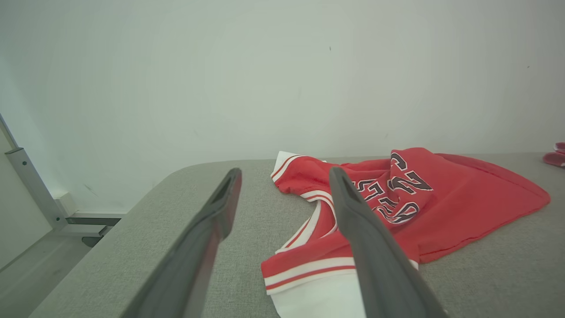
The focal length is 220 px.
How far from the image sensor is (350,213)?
0.088 metres

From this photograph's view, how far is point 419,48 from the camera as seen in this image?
0.578 m

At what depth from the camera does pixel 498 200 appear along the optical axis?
315 millimetres

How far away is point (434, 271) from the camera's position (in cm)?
23.5

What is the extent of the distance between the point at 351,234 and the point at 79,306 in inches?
12.44

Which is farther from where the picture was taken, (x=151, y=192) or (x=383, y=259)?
(x=151, y=192)

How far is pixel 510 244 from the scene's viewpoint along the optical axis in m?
0.254

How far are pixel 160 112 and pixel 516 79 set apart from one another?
1.089 m

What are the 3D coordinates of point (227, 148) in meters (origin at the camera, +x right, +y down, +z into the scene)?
(-0.189, -0.068, 0.723)

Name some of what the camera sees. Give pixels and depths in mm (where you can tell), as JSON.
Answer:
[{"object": "floor", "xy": [27, 265]}, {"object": "garment", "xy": [463, 199], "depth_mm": 313}, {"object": "metal rail", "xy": [31, 186]}]

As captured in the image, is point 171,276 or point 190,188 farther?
point 190,188

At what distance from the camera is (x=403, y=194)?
0.298 metres

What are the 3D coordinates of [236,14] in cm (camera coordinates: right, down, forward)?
(-12.5, -41.1, 56.5)

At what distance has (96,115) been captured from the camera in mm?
693

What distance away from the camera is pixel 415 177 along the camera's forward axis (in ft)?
1.160

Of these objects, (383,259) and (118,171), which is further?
(118,171)

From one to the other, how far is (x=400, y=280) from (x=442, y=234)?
26.4cm

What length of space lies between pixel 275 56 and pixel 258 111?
165 millimetres
